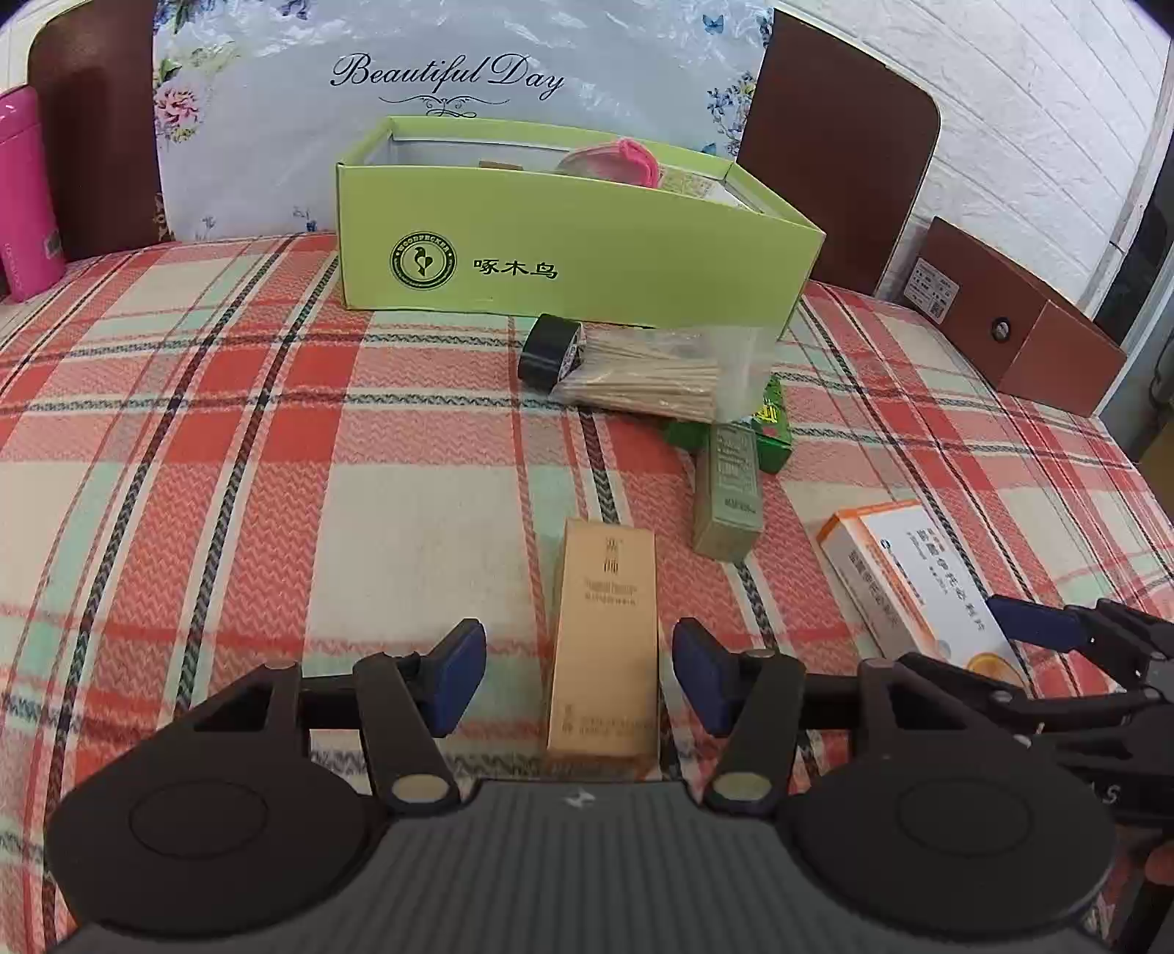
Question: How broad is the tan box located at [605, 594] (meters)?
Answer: 0.030 meters

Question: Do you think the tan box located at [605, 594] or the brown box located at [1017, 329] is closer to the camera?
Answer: The tan box

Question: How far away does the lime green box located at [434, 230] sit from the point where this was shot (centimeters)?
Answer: 25.4 centimeters

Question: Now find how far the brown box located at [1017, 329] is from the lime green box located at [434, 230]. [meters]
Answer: 0.499 meters

